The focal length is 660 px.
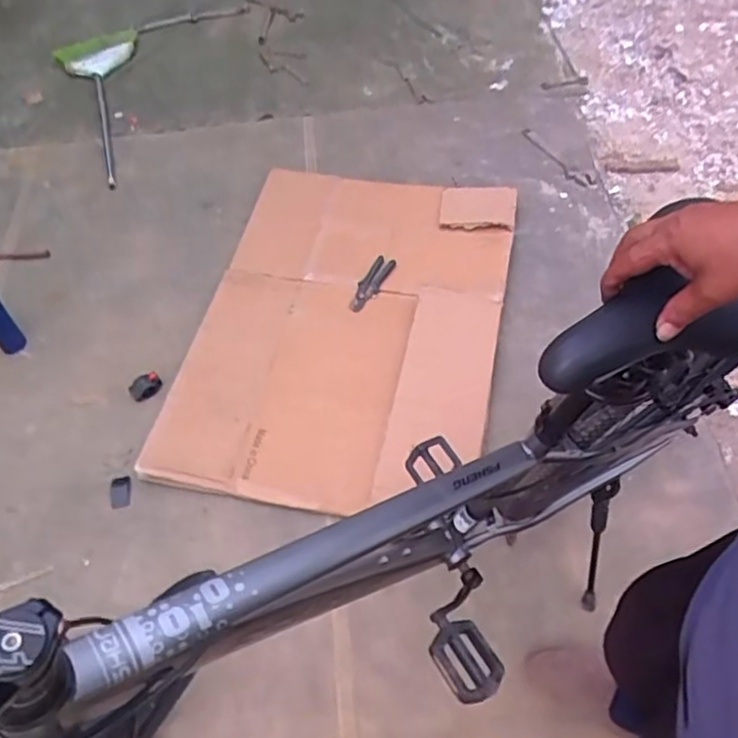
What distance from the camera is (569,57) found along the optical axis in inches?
80.33

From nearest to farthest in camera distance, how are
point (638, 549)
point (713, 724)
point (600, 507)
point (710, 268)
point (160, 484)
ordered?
point (713, 724)
point (710, 268)
point (600, 507)
point (638, 549)
point (160, 484)

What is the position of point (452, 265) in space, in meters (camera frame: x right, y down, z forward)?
(0.200, -0.248, 1.587)

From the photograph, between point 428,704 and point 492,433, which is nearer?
point 428,704

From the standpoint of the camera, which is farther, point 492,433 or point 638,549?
point 492,433

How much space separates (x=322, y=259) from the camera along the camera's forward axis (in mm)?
1703

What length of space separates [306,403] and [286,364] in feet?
0.355

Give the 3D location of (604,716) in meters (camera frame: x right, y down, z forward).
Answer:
(0.383, 0.565, 1.076)

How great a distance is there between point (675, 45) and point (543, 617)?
5.912 ft

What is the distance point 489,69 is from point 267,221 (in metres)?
0.864

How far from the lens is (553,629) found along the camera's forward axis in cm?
118.5

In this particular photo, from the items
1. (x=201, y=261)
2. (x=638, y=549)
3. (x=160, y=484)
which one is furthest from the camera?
(x=201, y=261)

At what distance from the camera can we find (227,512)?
4.341 feet

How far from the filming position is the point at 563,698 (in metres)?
1.097

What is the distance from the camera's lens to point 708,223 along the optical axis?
0.489 m

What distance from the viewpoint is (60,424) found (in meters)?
1.456

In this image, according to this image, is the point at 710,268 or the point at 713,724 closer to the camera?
the point at 713,724

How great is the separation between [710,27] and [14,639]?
2474mm

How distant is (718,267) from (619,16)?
2.024 meters

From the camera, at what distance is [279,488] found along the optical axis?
1336mm

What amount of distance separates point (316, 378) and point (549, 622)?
0.684 metres

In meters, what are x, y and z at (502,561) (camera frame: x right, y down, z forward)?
(0.241, 0.348, 1.199)

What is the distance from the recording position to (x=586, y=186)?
174.8 cm
